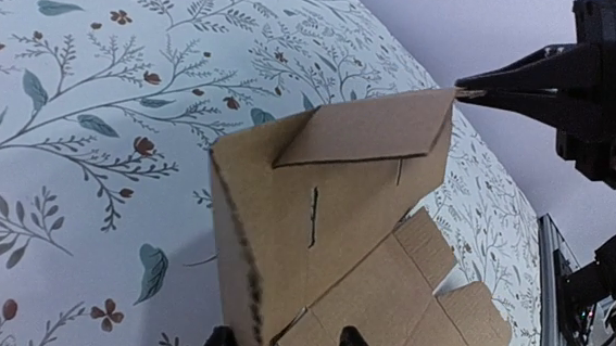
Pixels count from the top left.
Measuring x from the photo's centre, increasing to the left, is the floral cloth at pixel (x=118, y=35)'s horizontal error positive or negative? Positive.
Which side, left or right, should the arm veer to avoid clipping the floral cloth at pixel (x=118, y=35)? Right.
